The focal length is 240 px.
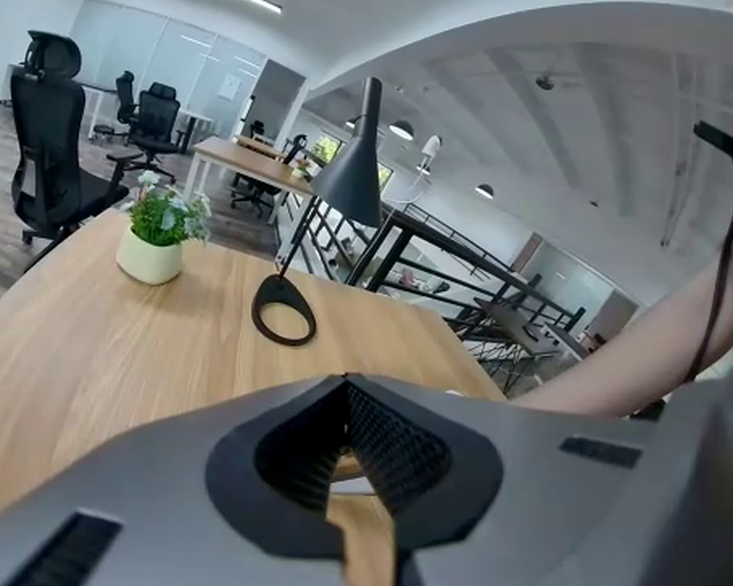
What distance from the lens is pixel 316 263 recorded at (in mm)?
1881

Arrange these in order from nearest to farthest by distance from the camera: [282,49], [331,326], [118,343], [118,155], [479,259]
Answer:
[118,343] → [331,326] → [118,155] → [479,259] → [282,49]

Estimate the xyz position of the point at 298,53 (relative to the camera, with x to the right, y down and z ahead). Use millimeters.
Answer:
(-1188, -4528, 3153)

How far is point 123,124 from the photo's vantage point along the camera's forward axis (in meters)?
2.086

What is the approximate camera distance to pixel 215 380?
0.316 metres

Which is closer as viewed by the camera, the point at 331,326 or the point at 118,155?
the point at 331,326

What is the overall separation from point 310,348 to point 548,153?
5.189 m

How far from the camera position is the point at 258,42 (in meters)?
2.754

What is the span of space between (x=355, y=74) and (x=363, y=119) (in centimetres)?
298.2

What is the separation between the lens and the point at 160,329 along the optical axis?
1.020ft

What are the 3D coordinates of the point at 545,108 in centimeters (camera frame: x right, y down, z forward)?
(265.6, -246.0, 247.3)

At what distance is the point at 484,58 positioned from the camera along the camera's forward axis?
7.373 feet

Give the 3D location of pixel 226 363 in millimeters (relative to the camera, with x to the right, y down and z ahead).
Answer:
(-219, 119, 350)

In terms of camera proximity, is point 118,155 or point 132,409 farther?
point 118,155

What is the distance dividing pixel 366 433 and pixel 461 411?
38 mm

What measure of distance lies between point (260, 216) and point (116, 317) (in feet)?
9.333

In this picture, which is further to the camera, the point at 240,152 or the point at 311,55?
the point at 311,55

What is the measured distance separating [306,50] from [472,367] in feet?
18.236

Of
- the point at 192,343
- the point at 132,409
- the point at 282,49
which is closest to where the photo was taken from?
the point at 132,409

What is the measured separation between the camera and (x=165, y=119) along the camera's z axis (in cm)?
180.6

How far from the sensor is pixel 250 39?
265.4 cm

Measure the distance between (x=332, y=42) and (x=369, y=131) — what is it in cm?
520.1

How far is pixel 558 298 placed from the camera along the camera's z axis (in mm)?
5357
